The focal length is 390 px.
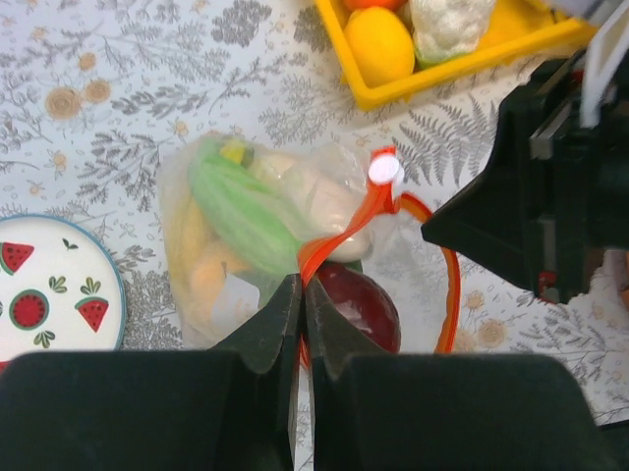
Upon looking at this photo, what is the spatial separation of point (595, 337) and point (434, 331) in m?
0.174

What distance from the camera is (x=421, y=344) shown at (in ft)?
1.326

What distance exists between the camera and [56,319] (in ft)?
1.297

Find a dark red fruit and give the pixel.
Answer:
[359, 304]

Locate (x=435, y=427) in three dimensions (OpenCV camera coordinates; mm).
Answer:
(10, 15, 29)

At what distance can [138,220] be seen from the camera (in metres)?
0.416

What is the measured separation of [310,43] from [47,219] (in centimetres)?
34.5

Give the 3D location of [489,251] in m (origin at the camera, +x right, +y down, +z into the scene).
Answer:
(0.102, 0.007, 0.214)

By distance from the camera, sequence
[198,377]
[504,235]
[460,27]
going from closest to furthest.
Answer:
[198,377] < [504,235] < [460,27]

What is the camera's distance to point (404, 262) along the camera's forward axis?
41.4 cm

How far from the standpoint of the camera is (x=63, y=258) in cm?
40.2

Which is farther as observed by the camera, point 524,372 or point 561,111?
point 561,111

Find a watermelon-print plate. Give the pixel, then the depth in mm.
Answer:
[49, 289], 399 mm

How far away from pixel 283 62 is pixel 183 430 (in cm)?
46.3

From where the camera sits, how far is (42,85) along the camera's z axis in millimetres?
432

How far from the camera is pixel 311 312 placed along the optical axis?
0.343ft

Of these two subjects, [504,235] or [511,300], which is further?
[511,300]

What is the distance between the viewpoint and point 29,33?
0.439 meters

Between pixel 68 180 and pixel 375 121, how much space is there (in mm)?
347
